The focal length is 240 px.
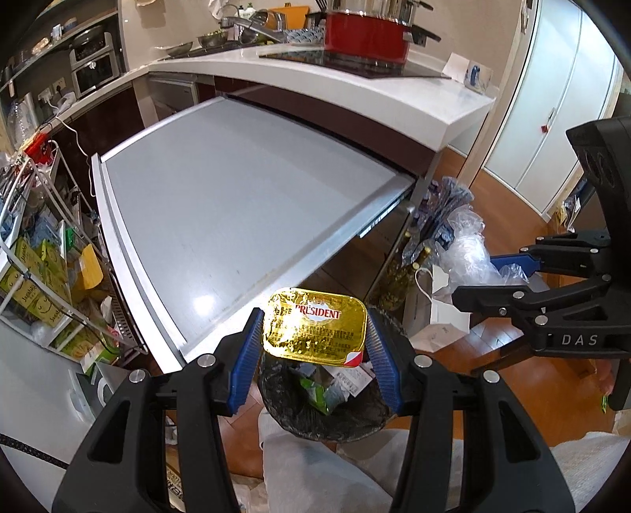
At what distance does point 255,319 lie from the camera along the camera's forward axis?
103 mm

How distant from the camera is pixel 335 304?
0.374 ft

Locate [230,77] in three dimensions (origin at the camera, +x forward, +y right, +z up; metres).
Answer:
(0.419, -0.190, 0.414)

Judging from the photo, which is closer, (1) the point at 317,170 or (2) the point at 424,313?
(1) the point at 317,170

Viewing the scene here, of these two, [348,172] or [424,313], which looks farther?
[424,313]

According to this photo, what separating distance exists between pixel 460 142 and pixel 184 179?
245.9 centimetres

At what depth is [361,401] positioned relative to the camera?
46.9cm

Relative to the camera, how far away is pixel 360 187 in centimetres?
31.4

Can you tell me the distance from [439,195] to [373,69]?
85.8 centimetres

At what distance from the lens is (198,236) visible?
25.6 cm

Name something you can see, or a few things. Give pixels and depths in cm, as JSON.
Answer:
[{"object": "gold foil butter lid", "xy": [314, 330], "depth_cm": 10.9}]

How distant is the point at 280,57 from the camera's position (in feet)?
1.238

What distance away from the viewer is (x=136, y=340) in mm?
706

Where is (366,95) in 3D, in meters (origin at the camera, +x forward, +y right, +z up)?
(0.266, 0.071, 0.216)

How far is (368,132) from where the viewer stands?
31.6cm

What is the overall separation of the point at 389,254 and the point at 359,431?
13.17 inches

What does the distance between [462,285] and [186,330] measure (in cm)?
22.7
